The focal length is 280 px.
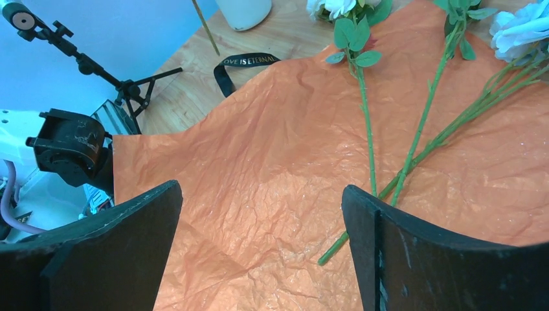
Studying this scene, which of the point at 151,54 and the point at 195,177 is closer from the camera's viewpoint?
the point at 195,177

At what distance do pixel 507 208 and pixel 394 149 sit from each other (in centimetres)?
10.9

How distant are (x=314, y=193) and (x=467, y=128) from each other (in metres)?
0.172

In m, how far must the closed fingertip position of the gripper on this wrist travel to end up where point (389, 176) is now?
0.194

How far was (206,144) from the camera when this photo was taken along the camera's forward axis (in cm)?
43.3

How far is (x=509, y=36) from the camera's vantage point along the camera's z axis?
0.263 meters

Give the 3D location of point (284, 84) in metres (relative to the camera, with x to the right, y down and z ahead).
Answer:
(0.019, -0.101, 0.404)

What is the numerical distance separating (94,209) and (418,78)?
0.545 meters

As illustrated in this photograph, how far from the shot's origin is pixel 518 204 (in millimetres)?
233

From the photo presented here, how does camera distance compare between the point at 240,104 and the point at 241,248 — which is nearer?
the point at 241,248

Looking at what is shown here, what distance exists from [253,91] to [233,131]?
70 millimetres

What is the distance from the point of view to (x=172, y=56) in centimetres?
65.8

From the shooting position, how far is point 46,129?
1.197ft

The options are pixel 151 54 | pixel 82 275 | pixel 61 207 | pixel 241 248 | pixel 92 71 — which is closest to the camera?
pixel 82 275

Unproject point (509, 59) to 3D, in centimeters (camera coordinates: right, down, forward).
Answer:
(25.4, -10.1, 29.3)

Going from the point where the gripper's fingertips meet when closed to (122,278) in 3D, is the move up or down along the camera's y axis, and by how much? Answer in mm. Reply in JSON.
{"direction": "down", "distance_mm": 24}

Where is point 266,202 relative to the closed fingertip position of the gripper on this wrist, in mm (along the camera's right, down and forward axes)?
(0, 41, 190)

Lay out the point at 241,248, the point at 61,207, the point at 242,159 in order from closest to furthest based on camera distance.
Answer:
the point at 241,248
the point at 242,159
the point at 61,207

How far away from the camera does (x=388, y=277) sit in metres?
0.088

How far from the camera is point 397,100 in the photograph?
336mm

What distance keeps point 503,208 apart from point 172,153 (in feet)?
1.385

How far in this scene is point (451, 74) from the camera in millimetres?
319

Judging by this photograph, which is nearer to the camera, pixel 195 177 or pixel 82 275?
pixel 82 275

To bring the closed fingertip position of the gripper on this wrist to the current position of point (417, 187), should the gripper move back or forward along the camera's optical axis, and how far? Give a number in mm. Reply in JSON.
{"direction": "forward", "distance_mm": 125}

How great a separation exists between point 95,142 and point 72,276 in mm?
388

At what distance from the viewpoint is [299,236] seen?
0.993ft

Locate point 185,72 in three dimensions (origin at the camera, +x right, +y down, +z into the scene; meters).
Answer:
(-0.184, -0.173, 0.591)
